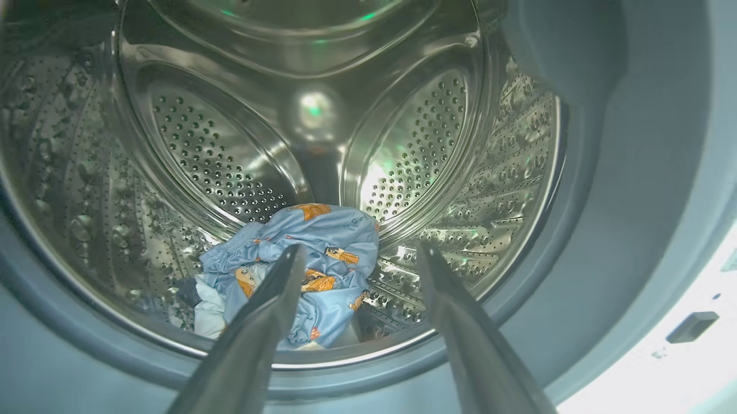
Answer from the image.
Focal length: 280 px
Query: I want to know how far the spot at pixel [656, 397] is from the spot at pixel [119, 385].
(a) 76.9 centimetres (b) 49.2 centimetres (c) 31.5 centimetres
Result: c
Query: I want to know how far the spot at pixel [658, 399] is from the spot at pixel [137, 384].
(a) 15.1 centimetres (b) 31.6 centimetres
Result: b
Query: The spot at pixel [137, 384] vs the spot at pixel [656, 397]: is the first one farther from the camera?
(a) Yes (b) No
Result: a
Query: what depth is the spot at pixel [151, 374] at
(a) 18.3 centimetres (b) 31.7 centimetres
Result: a
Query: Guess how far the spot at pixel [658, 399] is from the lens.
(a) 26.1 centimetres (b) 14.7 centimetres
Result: b
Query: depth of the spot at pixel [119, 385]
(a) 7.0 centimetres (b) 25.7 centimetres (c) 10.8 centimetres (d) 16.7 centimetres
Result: d
